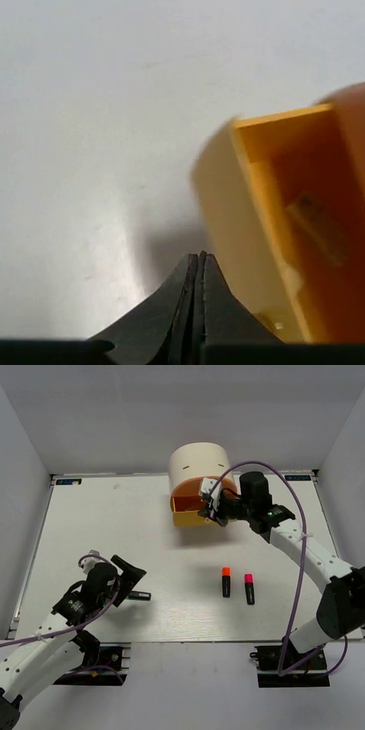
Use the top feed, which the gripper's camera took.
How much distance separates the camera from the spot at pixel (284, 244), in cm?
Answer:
The range from the camera to the spot at pixel (284, 244) is 29.5 centimetres.
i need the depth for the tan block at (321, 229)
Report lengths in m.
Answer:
Along the camera's viewing axis, the tan block at (321, 229) is 0.295 metres out.
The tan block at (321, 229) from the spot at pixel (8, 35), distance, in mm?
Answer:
The tan block at (321, 229) and the spot at pixel (8, 35) are 314 millimetres apart.
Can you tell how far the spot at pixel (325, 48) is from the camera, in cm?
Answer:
Measured from the camera, the spot at pixel (325, 48) is 49.6 centimetres away.
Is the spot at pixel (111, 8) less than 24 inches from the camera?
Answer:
yep
